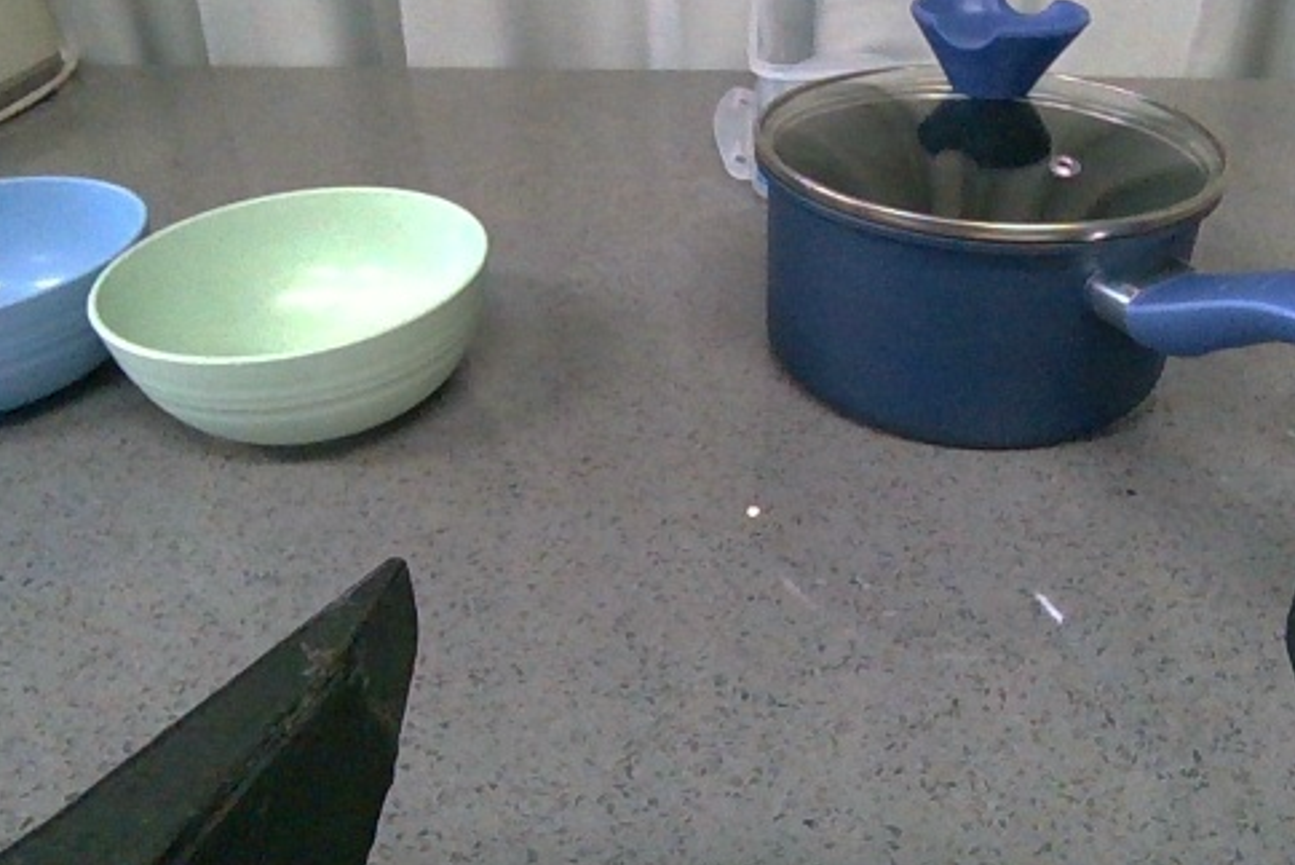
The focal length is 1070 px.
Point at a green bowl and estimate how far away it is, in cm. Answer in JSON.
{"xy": [298, 317], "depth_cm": 43.6}
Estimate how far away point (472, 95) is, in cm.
74.5
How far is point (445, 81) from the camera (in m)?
0.775
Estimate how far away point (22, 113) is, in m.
0.712
